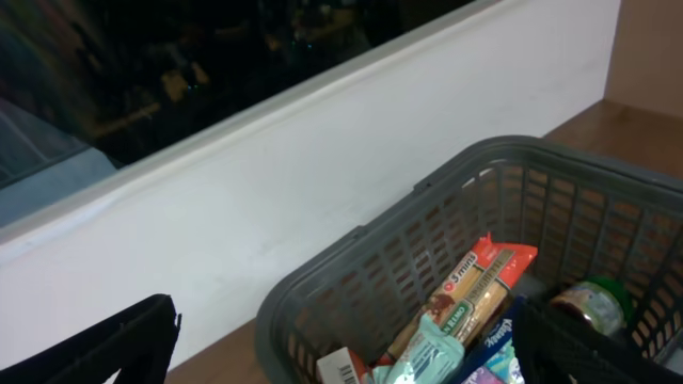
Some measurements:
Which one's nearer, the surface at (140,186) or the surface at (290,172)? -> surface at (140,186)
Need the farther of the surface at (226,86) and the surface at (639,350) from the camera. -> surface at (226,86)
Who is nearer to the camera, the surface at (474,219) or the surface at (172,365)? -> surface at (474,219)
